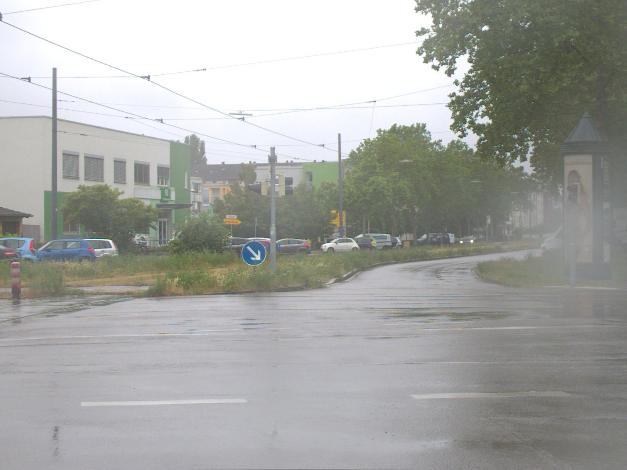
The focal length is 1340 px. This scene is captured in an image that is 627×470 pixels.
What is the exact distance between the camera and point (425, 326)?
20101 millimetres

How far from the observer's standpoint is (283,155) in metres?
35.8

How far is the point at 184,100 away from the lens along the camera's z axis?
31828 millimetres

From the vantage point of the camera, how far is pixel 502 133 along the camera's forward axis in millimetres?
55187

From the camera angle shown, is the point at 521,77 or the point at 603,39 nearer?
the point at 603,39

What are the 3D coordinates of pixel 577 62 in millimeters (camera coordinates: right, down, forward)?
(9071, -5905, 46358)

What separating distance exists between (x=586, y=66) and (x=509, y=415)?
118 ft

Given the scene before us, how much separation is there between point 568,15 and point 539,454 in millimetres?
37957

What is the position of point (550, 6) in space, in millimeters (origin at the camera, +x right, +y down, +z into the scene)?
(8032, -7692, 45606)

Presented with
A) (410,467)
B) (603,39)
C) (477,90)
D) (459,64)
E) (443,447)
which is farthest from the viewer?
(477,90)

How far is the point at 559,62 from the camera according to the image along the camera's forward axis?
46.2 meters

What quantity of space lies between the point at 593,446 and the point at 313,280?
24027mm

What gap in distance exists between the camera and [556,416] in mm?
11058

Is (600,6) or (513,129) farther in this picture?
(513,129)

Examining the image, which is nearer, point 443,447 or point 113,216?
point 443,447

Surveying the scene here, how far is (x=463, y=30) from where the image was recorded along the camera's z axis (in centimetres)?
4966

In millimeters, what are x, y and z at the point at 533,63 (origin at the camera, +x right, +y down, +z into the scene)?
(7434, -5778, 45512)

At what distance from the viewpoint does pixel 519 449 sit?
9.48 m

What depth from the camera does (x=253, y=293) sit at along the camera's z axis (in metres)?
30.9

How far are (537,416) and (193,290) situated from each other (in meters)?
20.0

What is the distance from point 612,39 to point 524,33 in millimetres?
2999

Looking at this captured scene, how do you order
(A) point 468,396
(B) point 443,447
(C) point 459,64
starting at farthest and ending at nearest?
(C) point 459,64 > (A) point 468,396 > (B) point 443,447

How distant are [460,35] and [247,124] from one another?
2047 centimetres
